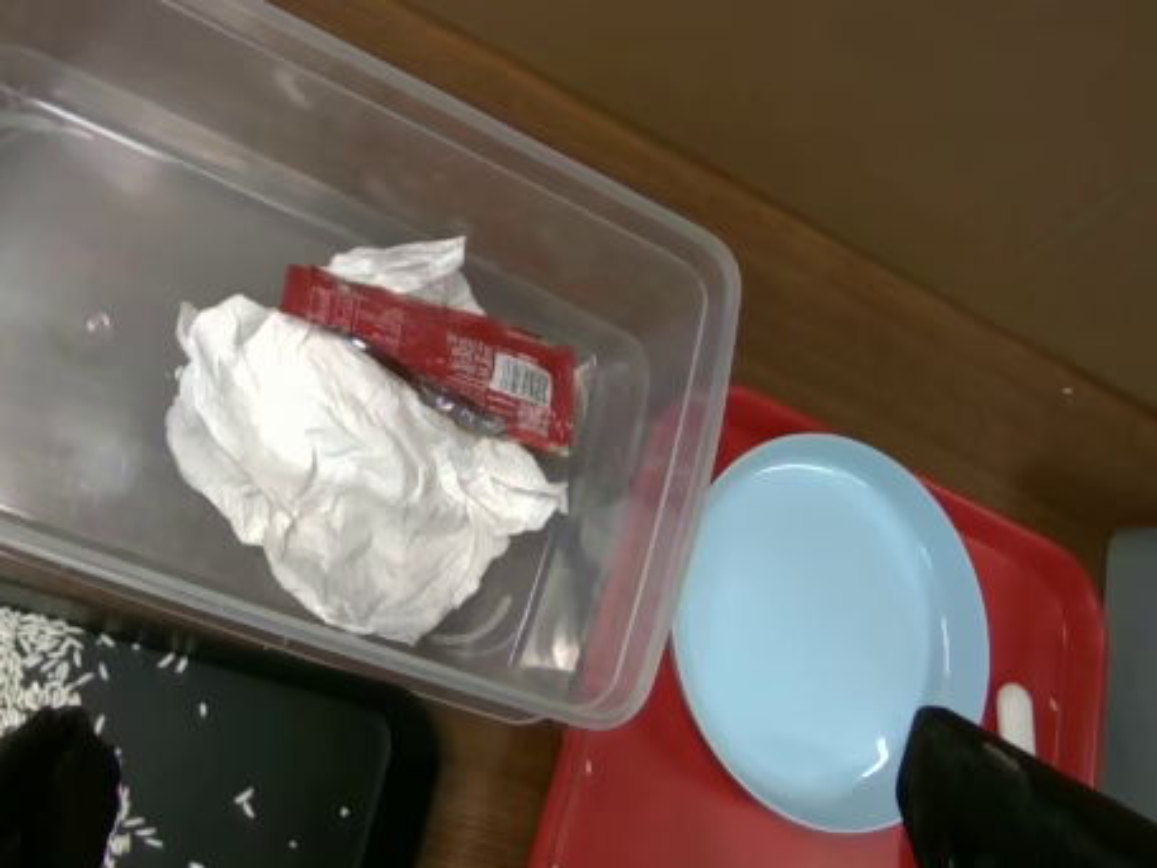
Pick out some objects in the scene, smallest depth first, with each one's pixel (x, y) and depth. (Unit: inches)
- crumpled white tissue: [379, 513], 12.7 in
- crumpled white tissue: [422, 270], 13.5 in
- red snack wrapper: [511, 374], 13.9 in
- light blue plate: [828, 597], 16.0 in
- white plastic handle: [1013, 701], 16.7 in

